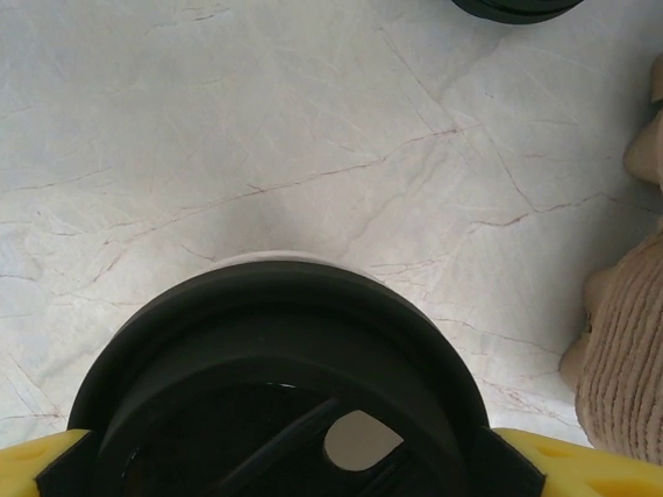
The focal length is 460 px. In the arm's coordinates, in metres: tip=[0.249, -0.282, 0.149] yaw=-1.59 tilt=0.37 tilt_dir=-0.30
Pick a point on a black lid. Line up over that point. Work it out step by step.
Black lid: pixel (279, 442)
Going straight down, the gripper lands at: (289, 453)
Gap right in the image ≈ -0.002 m
Gap up in the image ≈ 0.006 m
Image right, in the arm's axes = (cos(yaw), sin(yaw)) = (cos(-1.59), sin(-1.59)) = (-0.019, -1.000)
Image up, in the arm's axes = (-sin(yaw), cos(yaw)) = (1.000, -0.019)
Move = gap right * image right + gap up * image up = -0.002 * (-0.019, -1.000) + 0.006 * (1.000, -0.019) = (0.006, 0.002) m
Goal = tip + move = (0.249, -0.282) + (0.006, 0.002) = (0.255, -0.280) m
Distance to move = sqrt(0.006^2 + 0.002^2) = 0.006 m
Already lined up (within 0.02 m)? 0.006 < 0.02, so yes
